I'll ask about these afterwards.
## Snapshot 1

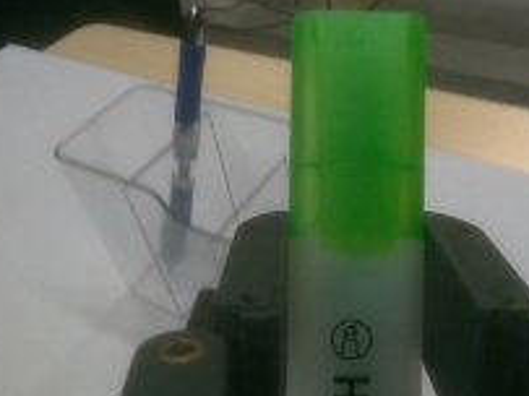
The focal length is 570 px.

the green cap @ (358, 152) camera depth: 0.08 m
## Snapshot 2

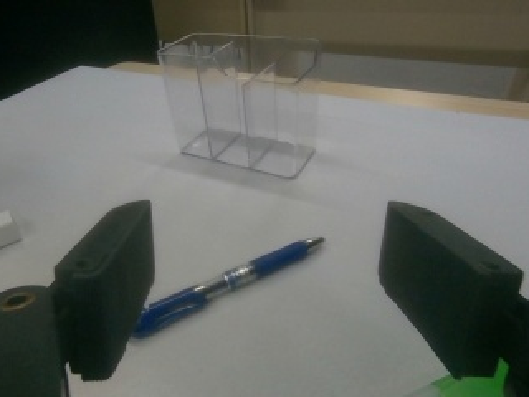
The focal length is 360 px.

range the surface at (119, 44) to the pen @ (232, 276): 1.35 m
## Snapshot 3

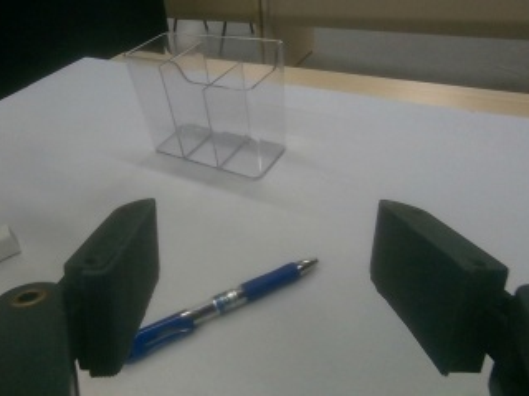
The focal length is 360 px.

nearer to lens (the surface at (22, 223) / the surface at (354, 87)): The surface at (22, 223)
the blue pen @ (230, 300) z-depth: 0.22 m
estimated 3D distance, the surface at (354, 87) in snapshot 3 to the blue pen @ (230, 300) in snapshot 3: 0.37 m
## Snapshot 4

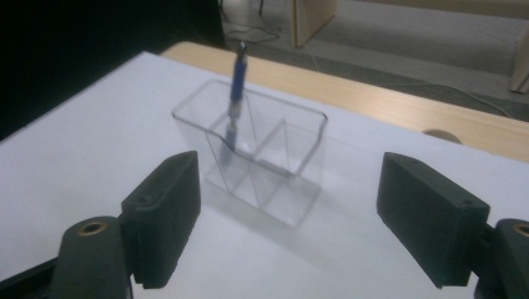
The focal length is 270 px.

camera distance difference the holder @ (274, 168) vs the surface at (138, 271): 0.14 m
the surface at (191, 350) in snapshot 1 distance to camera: 0.07 m
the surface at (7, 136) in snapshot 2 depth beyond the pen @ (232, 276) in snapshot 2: 0.19 m
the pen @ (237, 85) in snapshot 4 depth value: 0.25 m
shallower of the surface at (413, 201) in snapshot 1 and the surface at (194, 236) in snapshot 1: The surface at (413, 201) in snapshot 1
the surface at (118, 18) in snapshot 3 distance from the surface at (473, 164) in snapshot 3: 1.32 m
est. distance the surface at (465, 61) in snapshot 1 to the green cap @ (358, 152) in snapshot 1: 1.81 m
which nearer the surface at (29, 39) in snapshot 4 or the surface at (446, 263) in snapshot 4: The surface at (446, 263) in snapshot 4
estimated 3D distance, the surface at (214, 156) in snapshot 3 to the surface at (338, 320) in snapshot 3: 0.18 m
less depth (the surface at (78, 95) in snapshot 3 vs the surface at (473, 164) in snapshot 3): The surface at (473, 164) in snapshot 3
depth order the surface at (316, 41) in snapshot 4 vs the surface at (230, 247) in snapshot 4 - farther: The surface at (316, 41) in snapshot 4
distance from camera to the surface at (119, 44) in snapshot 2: 1.30 m
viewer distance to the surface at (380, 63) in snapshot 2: 2.25 m
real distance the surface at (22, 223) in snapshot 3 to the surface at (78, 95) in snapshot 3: 0.26 m
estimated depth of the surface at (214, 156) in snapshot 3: 0.33 m
